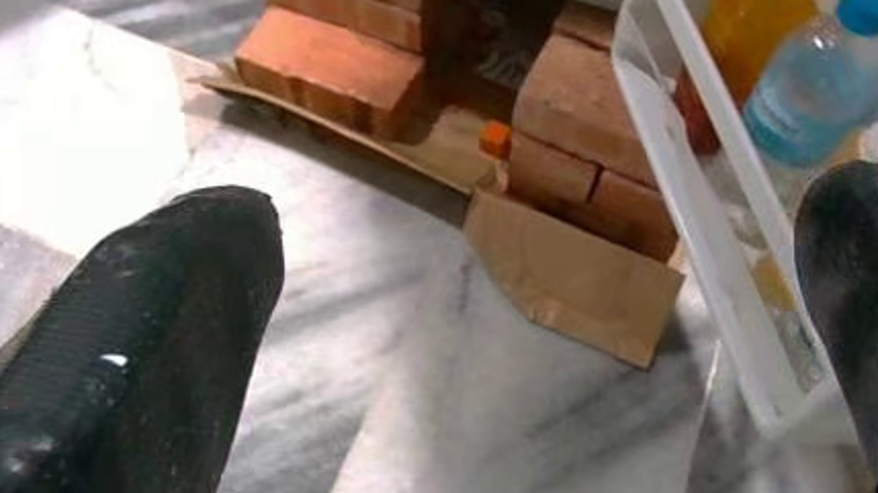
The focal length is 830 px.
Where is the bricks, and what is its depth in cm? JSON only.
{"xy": [338, 39], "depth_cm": 93.8}
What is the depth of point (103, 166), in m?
0.911
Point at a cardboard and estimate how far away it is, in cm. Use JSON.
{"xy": [576, 281], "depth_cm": 83.4}
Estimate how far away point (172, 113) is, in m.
0.951
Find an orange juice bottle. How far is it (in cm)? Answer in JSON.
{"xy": [748, 23], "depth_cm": 50.2}
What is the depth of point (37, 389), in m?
0.058
